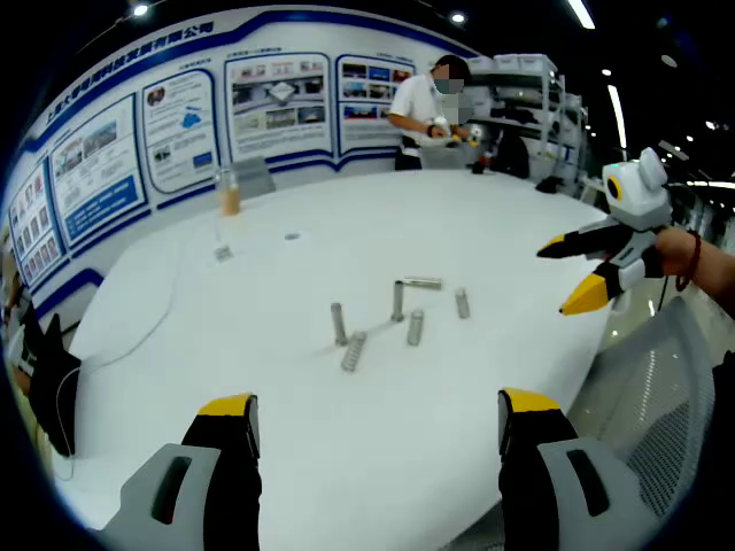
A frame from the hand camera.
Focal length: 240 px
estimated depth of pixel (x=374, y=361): 266 mm
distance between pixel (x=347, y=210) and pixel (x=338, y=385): 561 mm
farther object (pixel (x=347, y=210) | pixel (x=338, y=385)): pixel (x=347, y=210)
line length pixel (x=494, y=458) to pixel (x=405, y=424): 94 mm
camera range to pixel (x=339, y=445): 182 mm
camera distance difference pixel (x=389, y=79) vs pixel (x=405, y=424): 1722 mm
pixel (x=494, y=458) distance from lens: 158 mm
